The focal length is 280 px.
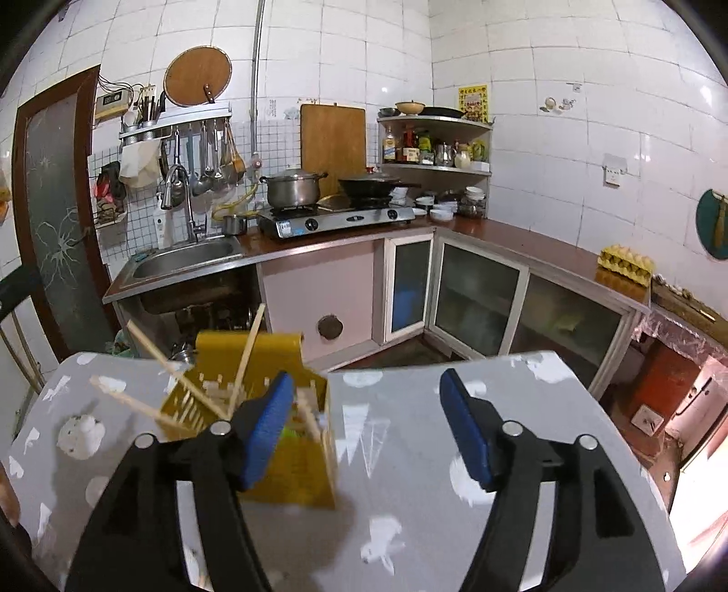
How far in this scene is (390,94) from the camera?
1527 mm

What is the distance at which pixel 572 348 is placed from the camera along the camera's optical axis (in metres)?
0.940

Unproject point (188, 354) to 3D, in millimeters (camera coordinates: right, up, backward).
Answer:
(-823, -259, -1105)

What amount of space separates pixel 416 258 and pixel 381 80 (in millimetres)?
1256

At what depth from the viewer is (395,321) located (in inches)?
59.49

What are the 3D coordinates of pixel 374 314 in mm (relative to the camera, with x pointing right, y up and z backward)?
(49, -83, -1475)

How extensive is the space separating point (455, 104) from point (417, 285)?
1.377 m

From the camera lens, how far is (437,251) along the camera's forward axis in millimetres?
1414

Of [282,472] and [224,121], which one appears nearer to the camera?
[282,472]

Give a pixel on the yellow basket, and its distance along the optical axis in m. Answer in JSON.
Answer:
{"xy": [291, 469], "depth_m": 0.192}

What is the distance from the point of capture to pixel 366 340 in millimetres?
1529

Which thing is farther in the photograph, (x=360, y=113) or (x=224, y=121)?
(x=360, y=113)

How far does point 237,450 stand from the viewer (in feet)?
0.221

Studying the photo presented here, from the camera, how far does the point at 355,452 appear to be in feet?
0.967

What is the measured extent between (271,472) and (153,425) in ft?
0.799

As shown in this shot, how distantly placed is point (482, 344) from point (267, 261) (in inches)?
43.51

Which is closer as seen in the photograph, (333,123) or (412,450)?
(412,450)

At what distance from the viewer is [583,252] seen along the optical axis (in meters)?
1.137
